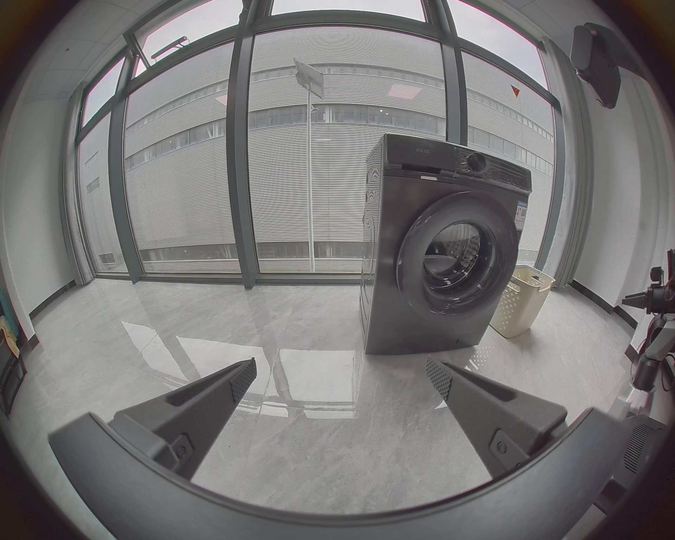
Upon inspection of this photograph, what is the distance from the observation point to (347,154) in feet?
3.58

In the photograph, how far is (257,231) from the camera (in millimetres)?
1299

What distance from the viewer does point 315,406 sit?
55.2 cm

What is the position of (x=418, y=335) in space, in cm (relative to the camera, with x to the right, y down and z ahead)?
(34.2, 28.1, 70.6)

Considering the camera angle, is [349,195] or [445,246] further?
[349,195]

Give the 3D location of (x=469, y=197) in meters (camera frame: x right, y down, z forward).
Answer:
(0.420, -0.225, 0.476)

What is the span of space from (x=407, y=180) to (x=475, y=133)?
3.978ft

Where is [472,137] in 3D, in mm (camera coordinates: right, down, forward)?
(996, -966, 959)

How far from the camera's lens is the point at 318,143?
1056 millimetres

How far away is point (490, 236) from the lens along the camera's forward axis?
529mm

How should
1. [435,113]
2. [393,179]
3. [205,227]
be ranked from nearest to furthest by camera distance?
[393,179] < [435,113] < [205,227]

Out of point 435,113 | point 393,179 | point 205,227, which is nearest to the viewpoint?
point 393,179

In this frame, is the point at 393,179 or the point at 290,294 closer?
the point at 393,179

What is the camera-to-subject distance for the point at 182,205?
117.1 centimetres

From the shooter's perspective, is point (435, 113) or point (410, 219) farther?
point (435, 113)

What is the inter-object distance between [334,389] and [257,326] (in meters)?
0.55

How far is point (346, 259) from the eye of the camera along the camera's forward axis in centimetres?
140.2

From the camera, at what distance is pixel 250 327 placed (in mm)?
928

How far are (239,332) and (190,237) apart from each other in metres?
1.03

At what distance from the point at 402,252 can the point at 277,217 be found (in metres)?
1.02

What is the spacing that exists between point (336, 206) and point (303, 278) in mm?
590

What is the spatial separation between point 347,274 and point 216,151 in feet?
4.47

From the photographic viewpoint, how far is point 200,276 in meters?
1.38
